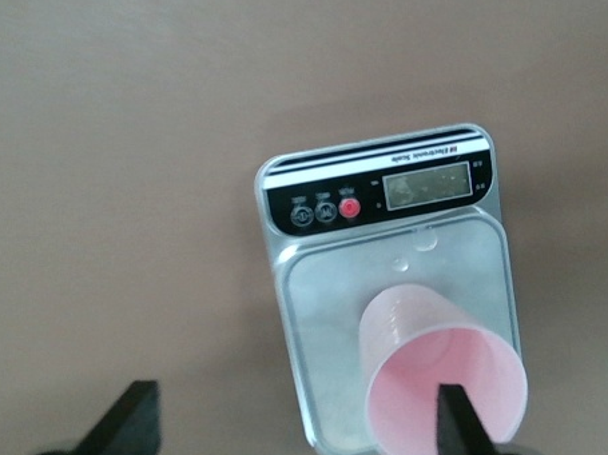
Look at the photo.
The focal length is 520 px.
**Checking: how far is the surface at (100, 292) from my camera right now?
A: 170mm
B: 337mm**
B

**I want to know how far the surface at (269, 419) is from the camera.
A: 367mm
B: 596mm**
A

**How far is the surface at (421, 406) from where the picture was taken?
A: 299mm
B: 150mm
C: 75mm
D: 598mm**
A

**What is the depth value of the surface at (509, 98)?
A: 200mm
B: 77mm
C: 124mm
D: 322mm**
D

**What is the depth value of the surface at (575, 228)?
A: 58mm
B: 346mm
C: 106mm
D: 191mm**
B

